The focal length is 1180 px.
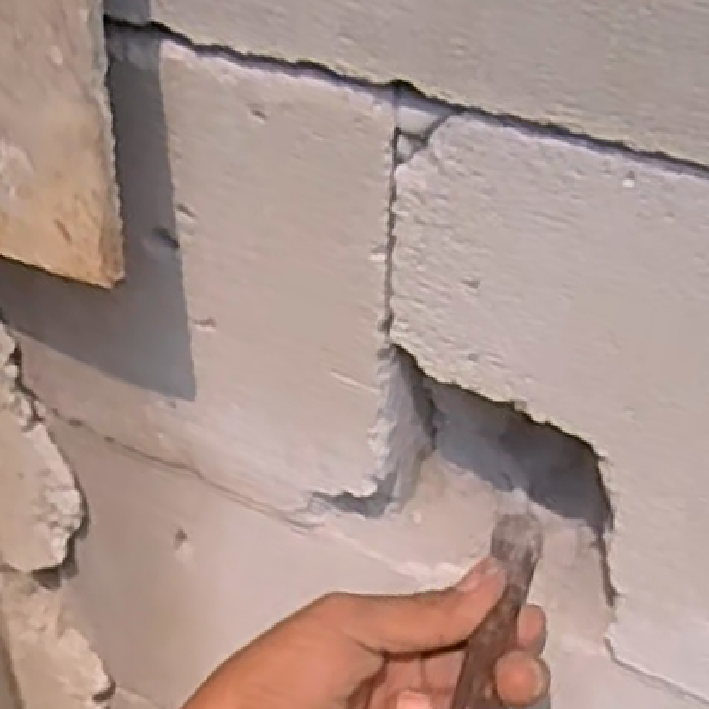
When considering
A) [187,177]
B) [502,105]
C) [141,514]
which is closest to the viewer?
[502,105]

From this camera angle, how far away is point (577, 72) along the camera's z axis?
1.088ft

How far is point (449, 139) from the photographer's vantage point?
37.0cm

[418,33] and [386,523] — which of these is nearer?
[418,33]

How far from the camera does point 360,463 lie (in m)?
0.462

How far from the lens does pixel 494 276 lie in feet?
1.259

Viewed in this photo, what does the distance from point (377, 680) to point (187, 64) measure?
23.5 cm

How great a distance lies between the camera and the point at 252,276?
0.438 metres

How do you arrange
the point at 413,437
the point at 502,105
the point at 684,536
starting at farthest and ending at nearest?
the point at 413,437, the point at 684,536, the point at 502,105

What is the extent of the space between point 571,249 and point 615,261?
0.047 feet

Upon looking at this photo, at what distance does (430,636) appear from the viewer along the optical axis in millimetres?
422

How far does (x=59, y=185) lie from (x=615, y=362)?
19.2cm

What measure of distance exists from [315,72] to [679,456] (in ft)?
0.552

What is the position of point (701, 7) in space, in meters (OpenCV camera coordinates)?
(0.086, -0.086, 0.306)

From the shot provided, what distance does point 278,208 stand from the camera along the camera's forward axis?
0.415m

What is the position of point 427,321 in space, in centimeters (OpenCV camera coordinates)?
(2.5, -1.1, 40.6)

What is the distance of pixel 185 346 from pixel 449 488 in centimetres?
12.7

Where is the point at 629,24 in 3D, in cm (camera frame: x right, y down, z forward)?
(7.1, -8.5, 31.8)

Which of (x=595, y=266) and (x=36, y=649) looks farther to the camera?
(x=36, y=649)

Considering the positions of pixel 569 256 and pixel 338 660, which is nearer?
pixel 569 256

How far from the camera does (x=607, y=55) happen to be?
12.80 inches

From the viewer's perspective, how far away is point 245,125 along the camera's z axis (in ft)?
1.328

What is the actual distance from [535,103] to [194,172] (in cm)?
14.0
